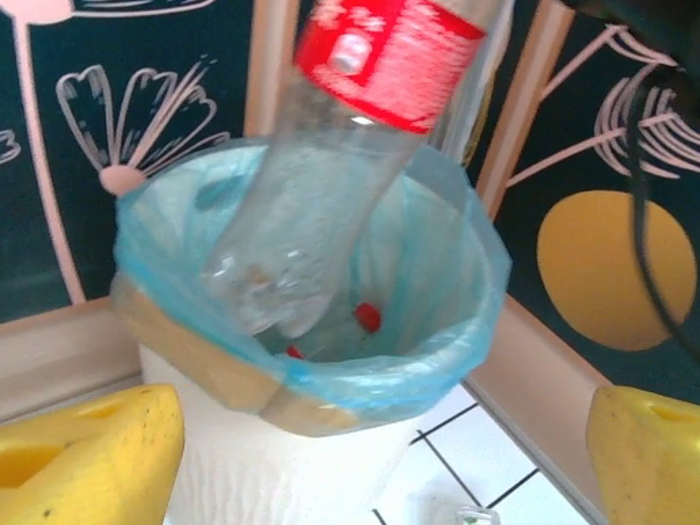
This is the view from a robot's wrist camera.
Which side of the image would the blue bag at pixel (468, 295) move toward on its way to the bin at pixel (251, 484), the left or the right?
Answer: left
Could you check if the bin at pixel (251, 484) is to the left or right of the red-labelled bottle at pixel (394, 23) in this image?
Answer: left
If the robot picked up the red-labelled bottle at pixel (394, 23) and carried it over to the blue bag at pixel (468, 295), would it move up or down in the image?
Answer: down
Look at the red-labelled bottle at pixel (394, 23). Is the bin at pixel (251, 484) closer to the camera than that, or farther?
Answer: farther
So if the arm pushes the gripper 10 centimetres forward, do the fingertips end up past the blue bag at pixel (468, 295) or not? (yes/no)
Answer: no
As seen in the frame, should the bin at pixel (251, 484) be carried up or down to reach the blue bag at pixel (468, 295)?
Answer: up
